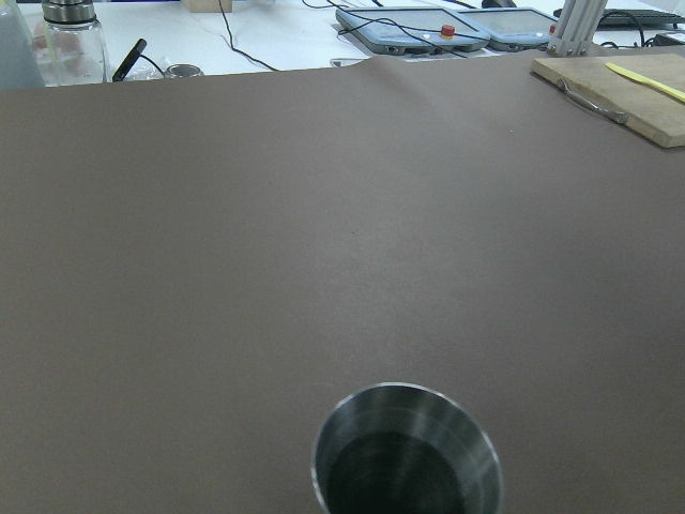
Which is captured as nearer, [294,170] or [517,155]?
[294,170]

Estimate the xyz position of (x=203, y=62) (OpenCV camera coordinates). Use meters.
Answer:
(-0.245, -0.347, 0.875)

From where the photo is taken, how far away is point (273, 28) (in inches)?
41.73

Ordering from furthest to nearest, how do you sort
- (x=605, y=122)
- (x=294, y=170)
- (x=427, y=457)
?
1. (x=605, y=122)
2. (x=294, y=170)
3. (x=427, y=457)

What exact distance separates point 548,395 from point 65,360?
0.890 ft

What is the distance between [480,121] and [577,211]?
0.176 metres

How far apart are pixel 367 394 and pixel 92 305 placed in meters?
0.226

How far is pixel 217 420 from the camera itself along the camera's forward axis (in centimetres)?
25.3

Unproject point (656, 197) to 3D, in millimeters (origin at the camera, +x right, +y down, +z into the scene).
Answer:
(305, -61, 483)

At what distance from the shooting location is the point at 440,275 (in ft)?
1.178

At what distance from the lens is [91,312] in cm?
29.6

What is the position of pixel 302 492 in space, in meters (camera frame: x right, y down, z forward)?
(-0.019, 0.108, 0.231)

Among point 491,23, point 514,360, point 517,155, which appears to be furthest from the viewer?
point 491,23

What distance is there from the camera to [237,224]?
0.375 m

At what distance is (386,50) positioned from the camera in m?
1.011

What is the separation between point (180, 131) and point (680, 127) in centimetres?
56.7

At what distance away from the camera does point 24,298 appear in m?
0.298

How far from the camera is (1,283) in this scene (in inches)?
11.99

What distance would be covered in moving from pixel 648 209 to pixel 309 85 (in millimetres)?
384

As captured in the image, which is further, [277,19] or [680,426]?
[277,19]

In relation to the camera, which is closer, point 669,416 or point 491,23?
point 669,416

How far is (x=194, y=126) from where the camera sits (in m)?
0.482

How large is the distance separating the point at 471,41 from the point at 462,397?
0.977m
